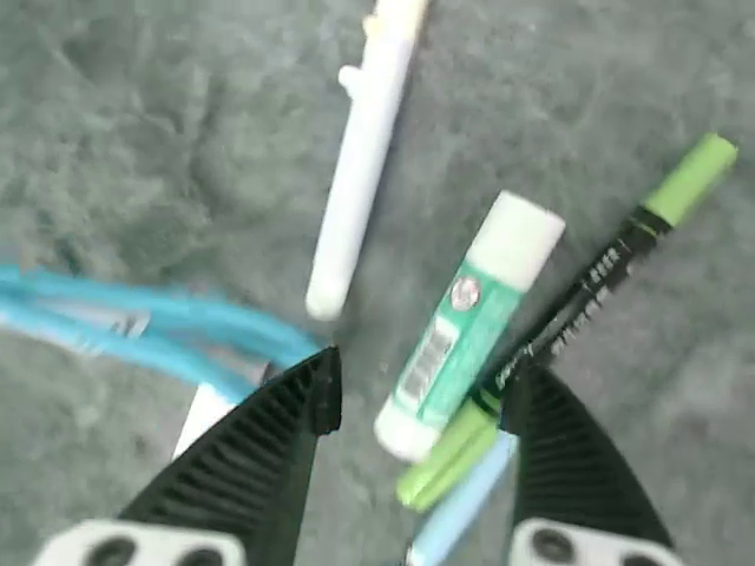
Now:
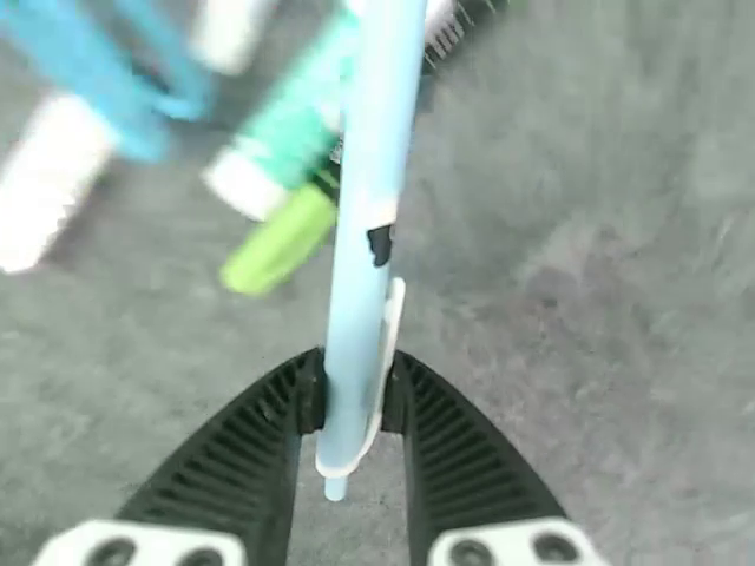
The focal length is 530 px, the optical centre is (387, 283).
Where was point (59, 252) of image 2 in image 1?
hidden
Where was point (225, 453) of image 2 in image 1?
on the gripper
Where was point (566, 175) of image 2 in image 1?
[693, 303]
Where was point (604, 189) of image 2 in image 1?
[739, 306]
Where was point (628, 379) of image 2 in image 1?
out of view
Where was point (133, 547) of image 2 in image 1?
on the gripper
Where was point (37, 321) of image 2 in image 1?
hidden
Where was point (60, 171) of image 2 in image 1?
hidden
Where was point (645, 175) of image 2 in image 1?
out of view
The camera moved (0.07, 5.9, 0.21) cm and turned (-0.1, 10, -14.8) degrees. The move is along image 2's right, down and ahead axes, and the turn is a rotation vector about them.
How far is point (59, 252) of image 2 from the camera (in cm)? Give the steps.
Same point in image 1: hidden, so can't triangulate
Depth: about 16.6 cm
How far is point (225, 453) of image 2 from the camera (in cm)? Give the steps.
Same point in image 1: it moves with the camera, so can't triangulate
Depth: about 9.4 cm
